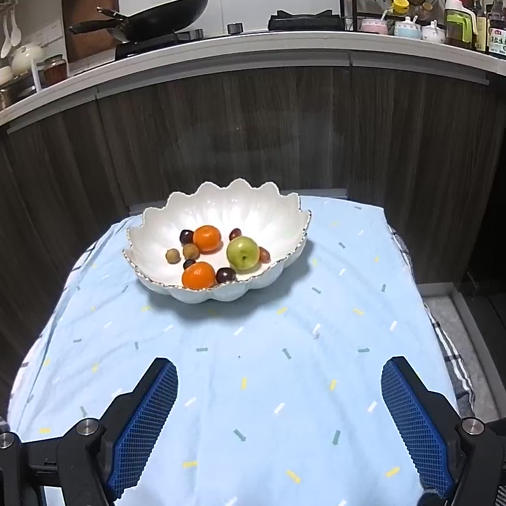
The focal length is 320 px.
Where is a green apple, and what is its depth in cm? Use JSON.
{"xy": [243, 253], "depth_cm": 44.6}
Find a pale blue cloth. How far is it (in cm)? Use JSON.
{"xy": [281, 429], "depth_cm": 29.0}
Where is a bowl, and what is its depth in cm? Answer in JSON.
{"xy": [267, 215], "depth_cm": 54.2}
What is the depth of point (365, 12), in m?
0.820
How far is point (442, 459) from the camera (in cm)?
6.3
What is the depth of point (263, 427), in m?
0.292
